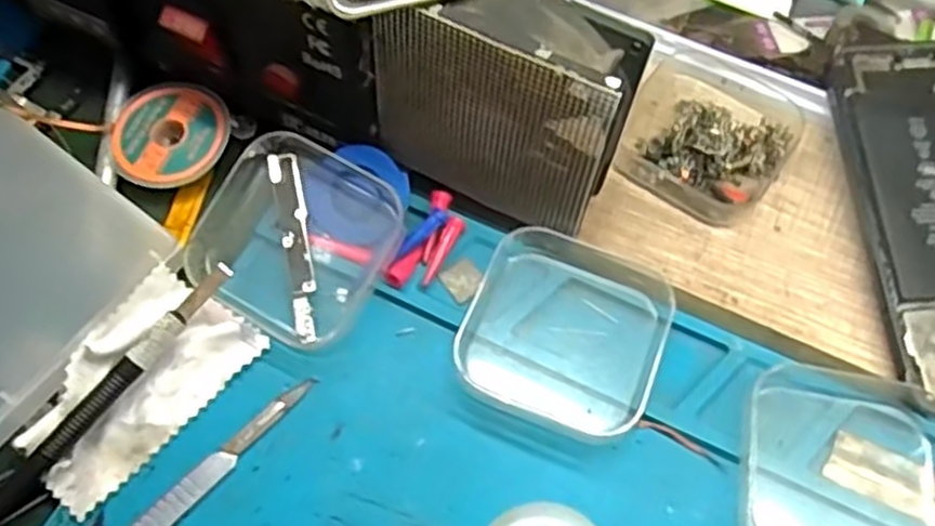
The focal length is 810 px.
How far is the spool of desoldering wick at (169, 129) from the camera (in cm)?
30.5
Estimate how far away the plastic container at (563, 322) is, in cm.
27.3
